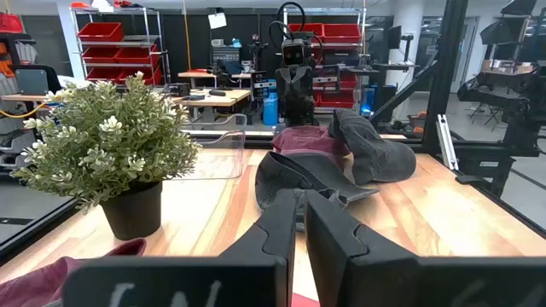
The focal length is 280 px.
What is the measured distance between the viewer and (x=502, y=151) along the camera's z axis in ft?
2.41

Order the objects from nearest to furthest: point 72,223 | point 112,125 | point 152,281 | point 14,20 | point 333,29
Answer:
point 152,281, point 112,125, point 72,223, point 14,20, point 333,29

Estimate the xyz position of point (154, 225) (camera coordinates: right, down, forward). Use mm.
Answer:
(-178, 103, 406)

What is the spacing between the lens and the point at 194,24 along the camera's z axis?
4955mm

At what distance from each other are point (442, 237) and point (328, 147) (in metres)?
0.29

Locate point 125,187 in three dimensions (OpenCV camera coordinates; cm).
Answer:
(-18.3, 3.8, 33.6)

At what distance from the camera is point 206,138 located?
0.83m

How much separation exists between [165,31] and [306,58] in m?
5.24

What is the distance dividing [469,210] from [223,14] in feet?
17.51

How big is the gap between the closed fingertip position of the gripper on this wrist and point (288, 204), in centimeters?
2.0

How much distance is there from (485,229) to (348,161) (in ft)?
1.04

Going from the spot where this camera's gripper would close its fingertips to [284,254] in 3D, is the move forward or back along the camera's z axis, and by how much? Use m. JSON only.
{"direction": "back", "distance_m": 0.049}

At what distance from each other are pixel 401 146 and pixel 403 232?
248mm

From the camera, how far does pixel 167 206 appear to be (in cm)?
47.9

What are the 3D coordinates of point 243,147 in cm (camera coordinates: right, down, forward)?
(-8.9, -2.5, 78.0)

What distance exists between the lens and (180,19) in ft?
16.06

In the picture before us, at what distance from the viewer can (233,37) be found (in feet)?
16.57

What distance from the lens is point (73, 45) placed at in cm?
476.8

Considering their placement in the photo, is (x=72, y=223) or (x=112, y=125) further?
(x=72, y=223)

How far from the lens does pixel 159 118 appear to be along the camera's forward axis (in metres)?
0.34

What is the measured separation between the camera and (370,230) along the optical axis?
7.1 centimetres

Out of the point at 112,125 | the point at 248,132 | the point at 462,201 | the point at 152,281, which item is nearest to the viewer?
the point at 152,281

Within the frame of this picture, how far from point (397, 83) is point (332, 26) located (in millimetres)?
1463

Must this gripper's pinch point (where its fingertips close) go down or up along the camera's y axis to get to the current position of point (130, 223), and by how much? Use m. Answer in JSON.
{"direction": "down", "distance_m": 0.073}

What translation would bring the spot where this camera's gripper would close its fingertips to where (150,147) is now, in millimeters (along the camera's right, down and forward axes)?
(-165, -30, 232)

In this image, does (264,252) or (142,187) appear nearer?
(264,252)

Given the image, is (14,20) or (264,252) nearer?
(264,252)
